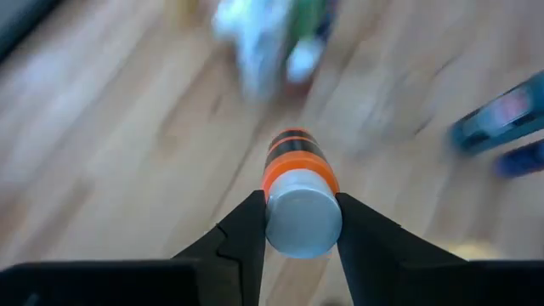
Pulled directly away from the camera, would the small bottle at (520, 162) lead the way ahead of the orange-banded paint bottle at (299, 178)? Yes.
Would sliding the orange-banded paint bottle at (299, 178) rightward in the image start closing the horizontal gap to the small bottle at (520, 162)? Yes.
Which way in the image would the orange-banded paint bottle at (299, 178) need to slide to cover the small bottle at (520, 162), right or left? Right.
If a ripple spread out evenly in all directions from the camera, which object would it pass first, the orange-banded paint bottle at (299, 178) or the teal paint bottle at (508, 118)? The orange-banded paint bottle.
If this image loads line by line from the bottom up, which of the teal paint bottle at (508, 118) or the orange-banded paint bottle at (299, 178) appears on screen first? The orange-banded paint bottle.
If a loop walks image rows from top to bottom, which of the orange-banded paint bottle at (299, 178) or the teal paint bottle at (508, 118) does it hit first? The teal paint bottle.
